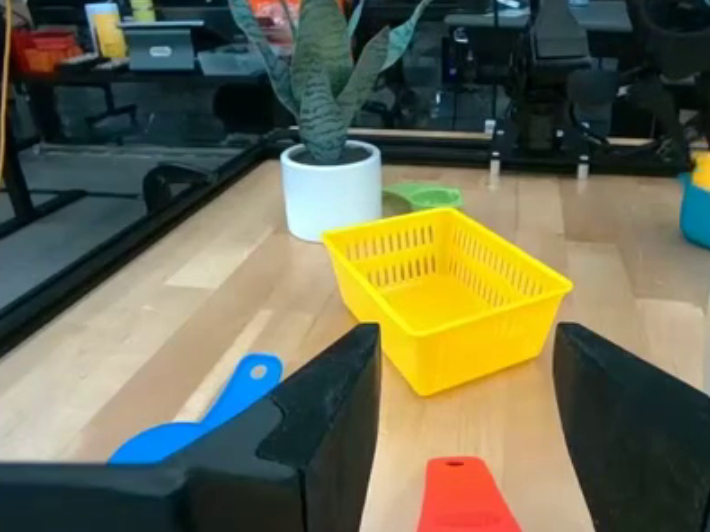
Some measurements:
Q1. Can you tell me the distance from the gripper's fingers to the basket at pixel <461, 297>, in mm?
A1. 342 mm

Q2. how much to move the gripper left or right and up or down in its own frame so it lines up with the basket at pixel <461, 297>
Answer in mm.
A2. right by 27 mm, then down by 137 mm

